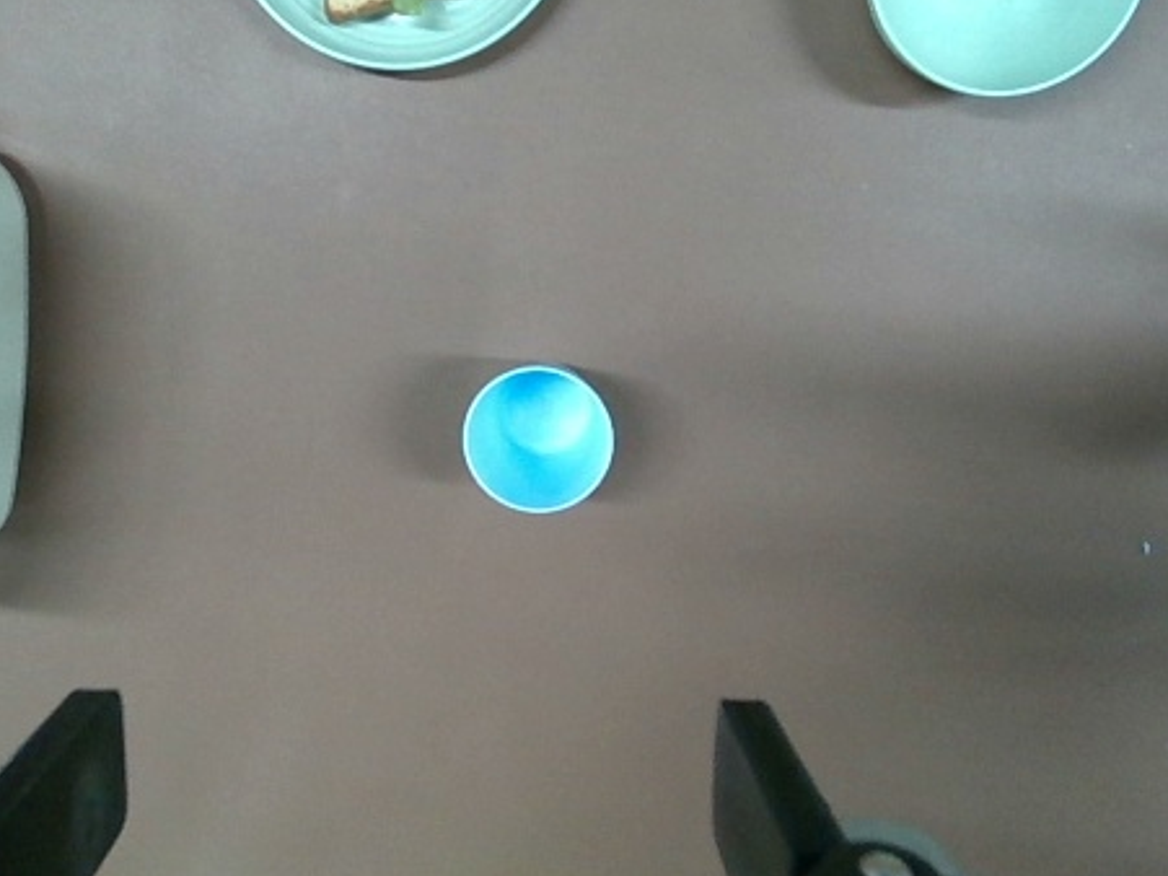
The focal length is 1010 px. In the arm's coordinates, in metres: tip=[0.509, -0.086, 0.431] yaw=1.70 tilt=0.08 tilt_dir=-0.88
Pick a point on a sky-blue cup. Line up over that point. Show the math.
Sky-blue cup: pixel (537, 426)
Where the gripper would land: (518, 383)
Error right in the picture: about 0.011 m
Error up in the picture: about -0.027 m
Picture right, in the arm's axes = (cos(yaw), sin(yaw)) = (cos(1.70), sin(1.70)) = (-0.129, 0.992)
Picture up, in the arm's axes = (-sin(yaw), cos(yaw)) = (-0.992, -0.129)
Move = error right * picture right + error up * picture up = 0.011 * (-0.129, 0.992) + (-0.027) * (-0.992, -0.129) = (0.025, 0.014) m
Goal = tip + move = (0.509, -0.086) + (0.025, 0.014) = (0.534, -0.072) m
Length of the move = sqrt(0.025^2 + 0.014^2) = 0.029 m
Lined up to begin with (within 0.02 m)? 0.029 >= 0.02, so no
